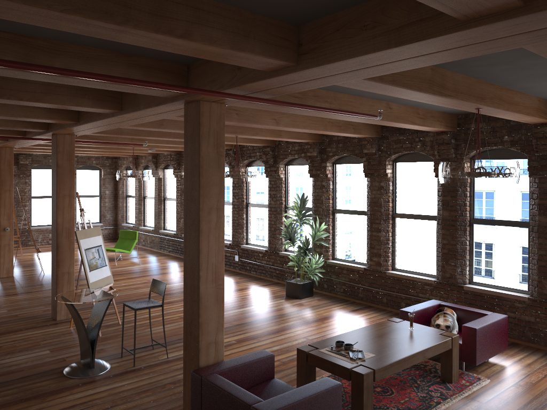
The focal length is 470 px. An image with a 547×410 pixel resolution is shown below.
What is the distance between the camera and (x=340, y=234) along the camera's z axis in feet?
31.6

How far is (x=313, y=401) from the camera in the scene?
3.84m

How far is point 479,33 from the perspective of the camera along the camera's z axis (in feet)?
7.79

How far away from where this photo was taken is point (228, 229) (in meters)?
12.6

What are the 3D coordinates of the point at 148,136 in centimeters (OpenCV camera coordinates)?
(-232, -87, 881)

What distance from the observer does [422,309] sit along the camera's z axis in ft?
21.1

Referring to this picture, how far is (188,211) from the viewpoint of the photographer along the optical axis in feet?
15.0

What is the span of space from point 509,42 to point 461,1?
2.10 ft

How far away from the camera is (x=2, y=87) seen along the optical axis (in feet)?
15.3

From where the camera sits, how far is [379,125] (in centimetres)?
857

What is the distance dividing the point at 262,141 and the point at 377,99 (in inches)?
186

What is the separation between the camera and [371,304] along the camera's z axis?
882 centimetres

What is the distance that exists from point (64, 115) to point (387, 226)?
566 cm

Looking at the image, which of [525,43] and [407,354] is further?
[407,354]

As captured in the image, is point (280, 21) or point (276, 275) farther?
point (276, 275)

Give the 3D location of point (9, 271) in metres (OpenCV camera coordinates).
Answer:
(-6.28, 2.11, 11.25)

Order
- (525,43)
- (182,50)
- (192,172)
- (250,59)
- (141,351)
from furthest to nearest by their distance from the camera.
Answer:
(141,351)
(192,172)
(250,59)
(182,50)
(525,43)

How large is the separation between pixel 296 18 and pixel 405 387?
13.9 feet

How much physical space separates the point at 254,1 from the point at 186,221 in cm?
242

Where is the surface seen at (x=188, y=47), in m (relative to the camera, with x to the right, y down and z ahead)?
(-0.50, -0.80, 2.80)

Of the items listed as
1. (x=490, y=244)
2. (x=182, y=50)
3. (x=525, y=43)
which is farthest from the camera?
(x=490, y=244)

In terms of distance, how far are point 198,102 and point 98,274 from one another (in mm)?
4152

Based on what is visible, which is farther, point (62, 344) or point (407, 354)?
point (62, 344)
